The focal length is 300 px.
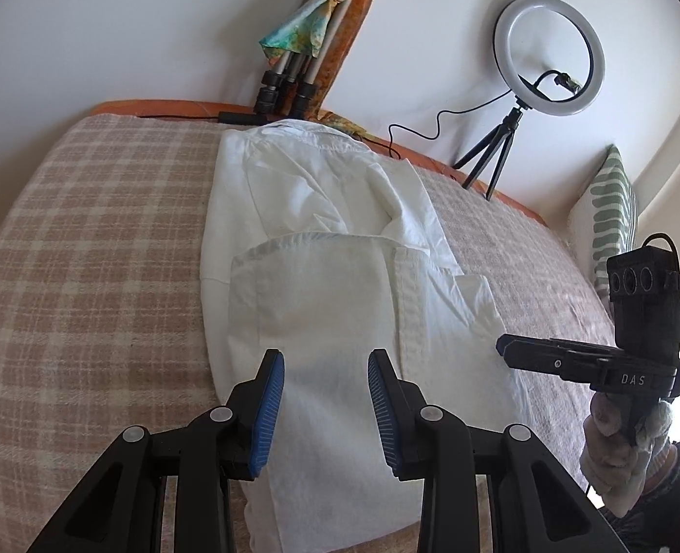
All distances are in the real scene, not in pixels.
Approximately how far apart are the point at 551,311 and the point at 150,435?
523mm

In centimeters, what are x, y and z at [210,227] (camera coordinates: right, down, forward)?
(-9.7, -3.7, 20.8)

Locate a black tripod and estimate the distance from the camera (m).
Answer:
(504,132), 0.475 m

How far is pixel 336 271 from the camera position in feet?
0.578

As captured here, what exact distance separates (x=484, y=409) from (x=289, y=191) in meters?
0.238

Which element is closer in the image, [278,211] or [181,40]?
[278,211]

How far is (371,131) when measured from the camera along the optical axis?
504mm

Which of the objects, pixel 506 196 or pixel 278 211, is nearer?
pixel 278 211

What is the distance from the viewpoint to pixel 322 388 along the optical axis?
0.142 meters

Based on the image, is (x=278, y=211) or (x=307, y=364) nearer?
(x=307, y=364)

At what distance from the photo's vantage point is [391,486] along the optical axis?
0.127 m

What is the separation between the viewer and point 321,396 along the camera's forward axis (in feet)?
0.457

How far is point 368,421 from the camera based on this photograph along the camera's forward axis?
5.59 inches

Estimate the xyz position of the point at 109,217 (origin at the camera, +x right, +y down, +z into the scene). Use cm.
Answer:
(-18.8, -4.9, 18.8)

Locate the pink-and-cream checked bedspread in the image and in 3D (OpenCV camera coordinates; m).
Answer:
(89, 258), at (-0.182, -0.013, 0.161)

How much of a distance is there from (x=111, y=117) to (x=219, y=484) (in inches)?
16.58

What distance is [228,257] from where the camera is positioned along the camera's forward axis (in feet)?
0.640

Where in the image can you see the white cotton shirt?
(332, 268)

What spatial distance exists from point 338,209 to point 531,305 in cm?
31.0

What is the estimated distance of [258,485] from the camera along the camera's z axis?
0.109 metres
